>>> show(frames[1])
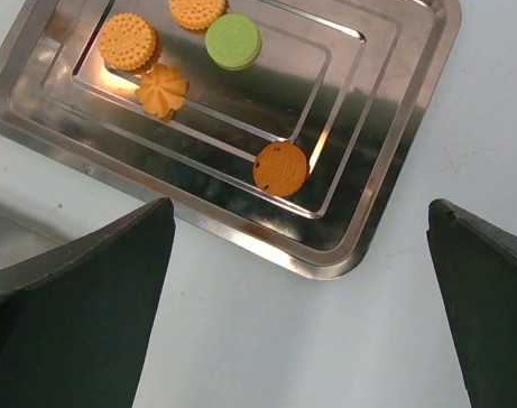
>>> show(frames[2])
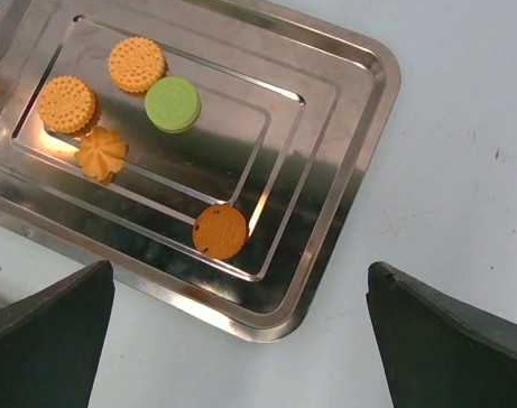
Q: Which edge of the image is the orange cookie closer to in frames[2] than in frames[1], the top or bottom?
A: bottom
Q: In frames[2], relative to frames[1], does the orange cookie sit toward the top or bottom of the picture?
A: bottom
